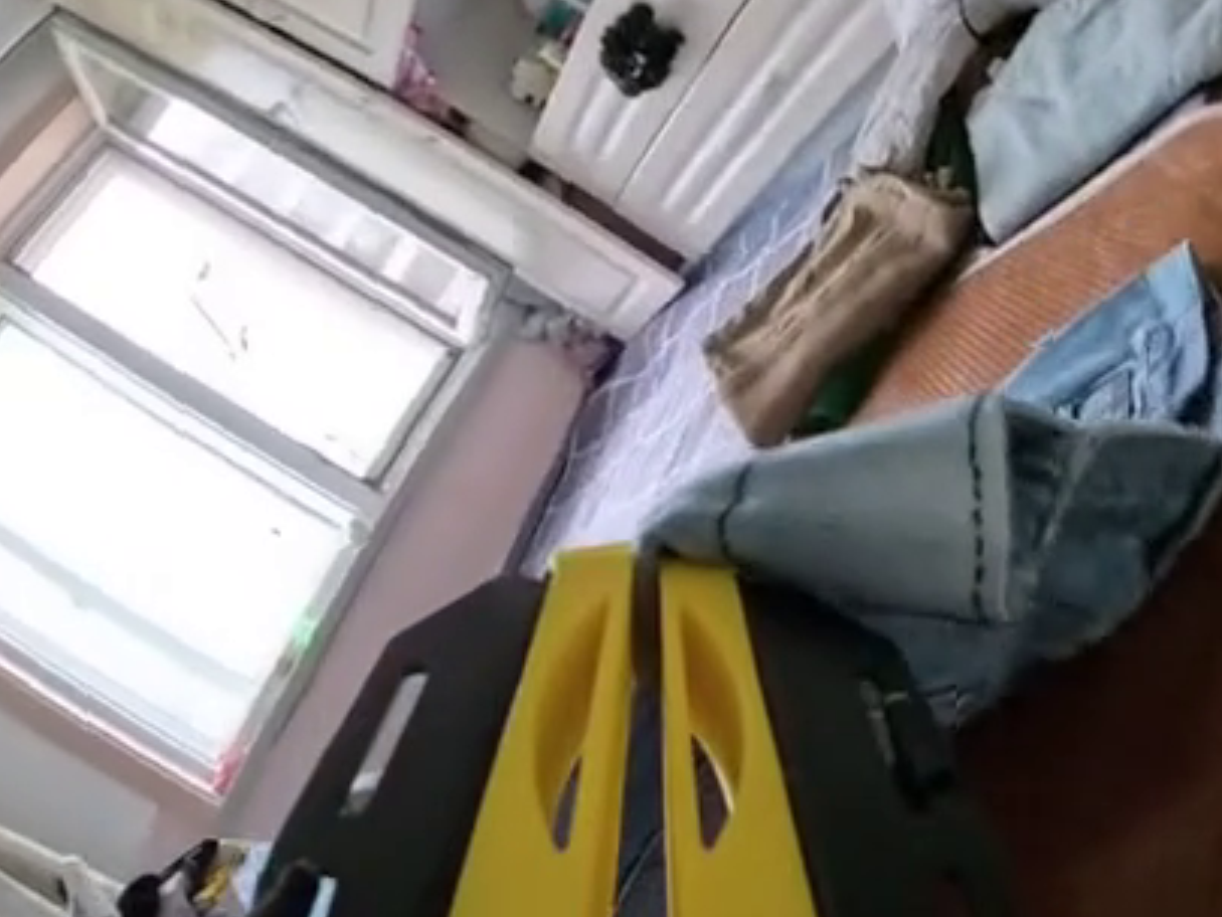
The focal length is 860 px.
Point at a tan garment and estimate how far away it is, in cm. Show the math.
Pixel: (882, 242)
Edge pixels: (730, 413), (931, 187)
Apparent span = √((931 - 730)² + (413 - 187)²) = 302 px
Actual span ≈ 35.7 cm
Distance = focal length · actual span / apparent span = 860 · 35.7 / 302 = 101.7 cm
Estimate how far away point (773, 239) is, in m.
1.699
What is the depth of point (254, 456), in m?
2.608
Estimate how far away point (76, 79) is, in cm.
231.9
